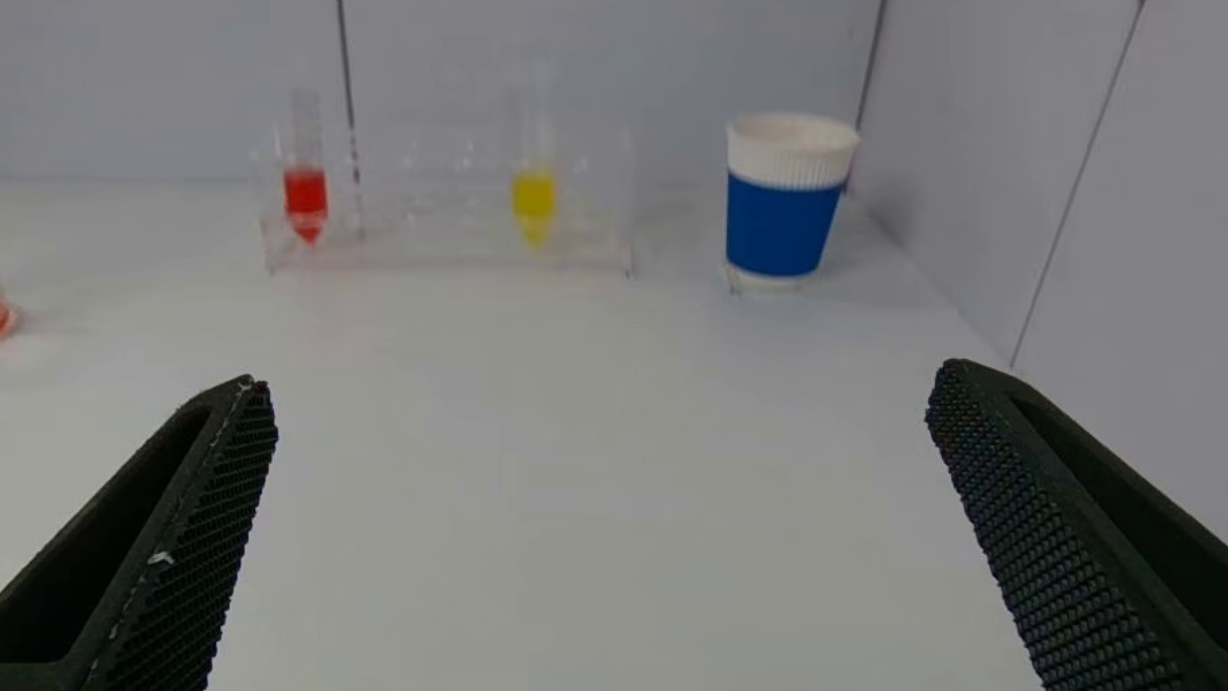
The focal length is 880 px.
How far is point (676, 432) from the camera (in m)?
0.414
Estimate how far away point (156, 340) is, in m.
0.482
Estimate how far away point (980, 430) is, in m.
0.112
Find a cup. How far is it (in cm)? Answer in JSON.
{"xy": [787, 149], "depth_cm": 49.3}
